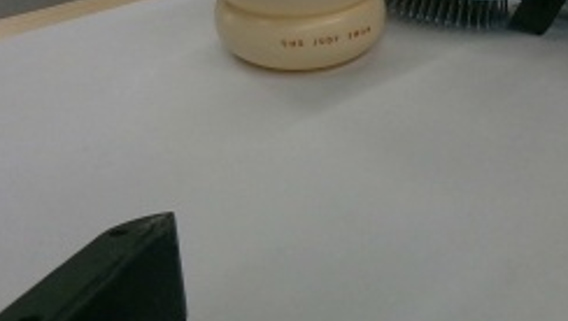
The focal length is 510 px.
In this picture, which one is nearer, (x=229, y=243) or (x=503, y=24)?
(x=229, y=243)

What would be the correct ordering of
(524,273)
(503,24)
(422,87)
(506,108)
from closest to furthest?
(524,273), (506,108), (422,87), (503,24)

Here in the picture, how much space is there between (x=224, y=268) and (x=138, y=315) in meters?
0.11

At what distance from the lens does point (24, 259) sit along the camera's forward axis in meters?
0.20

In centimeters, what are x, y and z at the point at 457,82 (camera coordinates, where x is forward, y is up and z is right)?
(28.1, 4.5, 9.9)

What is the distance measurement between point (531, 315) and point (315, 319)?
74 millimetres

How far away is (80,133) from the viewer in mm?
271

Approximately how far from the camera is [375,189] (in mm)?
216

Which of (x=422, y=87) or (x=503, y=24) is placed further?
(x=503, y=24)

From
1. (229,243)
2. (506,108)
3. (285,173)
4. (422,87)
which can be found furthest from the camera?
(422,87)

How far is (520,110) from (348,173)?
105 mm

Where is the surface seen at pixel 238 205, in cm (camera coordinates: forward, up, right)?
(21.7, -1.9, -1.8)

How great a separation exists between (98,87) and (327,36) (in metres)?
0.13

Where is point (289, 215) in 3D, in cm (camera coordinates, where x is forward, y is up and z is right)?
(20.9, -2.3, 0.3)

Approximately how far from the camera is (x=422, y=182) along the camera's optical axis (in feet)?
0.71

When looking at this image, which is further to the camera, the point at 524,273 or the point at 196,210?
the point at 196,210

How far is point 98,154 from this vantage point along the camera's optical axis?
255 millimetres

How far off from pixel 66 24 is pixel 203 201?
0.744 feet

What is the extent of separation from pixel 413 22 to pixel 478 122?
0.12m

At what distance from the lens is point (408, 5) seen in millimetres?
349

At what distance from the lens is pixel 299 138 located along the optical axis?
251mm

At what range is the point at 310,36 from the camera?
27.9 cm

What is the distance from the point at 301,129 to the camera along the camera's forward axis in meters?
0.26
